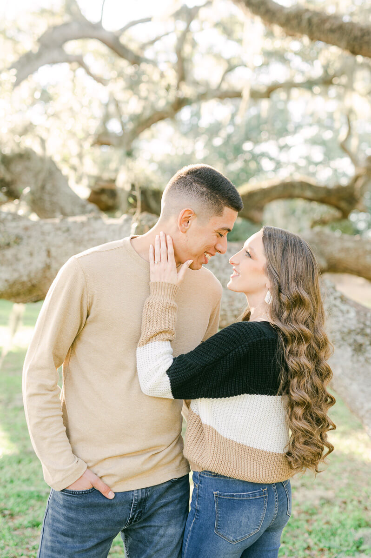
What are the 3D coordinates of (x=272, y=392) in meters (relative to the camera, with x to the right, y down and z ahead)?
(0.36, 0.48, 1.94)

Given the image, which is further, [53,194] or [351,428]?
[351,428]

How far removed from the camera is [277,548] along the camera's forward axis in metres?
2.10

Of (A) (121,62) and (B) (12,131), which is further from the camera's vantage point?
(A) (121,62)

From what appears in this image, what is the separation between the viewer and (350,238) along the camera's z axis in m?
5.94

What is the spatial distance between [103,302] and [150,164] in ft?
43.1

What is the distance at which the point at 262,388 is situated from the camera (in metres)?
1.92

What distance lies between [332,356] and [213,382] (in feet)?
7.00

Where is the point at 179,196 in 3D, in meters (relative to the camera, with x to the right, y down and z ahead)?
(-0.03, -0.39, 2.21)

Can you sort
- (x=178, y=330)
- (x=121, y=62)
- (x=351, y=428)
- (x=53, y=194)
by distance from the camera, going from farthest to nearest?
(x=121, y=62)
(x=351, y=428)
(x=53, y=194)
(x=178, y=330)

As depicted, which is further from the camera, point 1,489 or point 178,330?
point 1,489

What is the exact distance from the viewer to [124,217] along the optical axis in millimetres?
4309

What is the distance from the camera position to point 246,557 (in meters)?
2.07

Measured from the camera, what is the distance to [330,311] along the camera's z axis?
3844 mm

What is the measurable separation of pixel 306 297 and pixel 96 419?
1033 mm

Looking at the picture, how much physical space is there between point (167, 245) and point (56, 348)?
669 mm

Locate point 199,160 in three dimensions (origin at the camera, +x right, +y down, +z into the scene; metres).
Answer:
(0.44, -3.85, 15.00)

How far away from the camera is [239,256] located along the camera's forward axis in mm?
2246

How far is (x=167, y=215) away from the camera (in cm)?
221

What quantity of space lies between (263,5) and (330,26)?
82 centimetres

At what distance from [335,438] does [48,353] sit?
5670 millimetres

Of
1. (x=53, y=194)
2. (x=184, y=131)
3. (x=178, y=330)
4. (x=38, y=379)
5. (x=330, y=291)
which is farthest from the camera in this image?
(x=184, y=131)

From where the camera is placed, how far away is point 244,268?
2172 mm
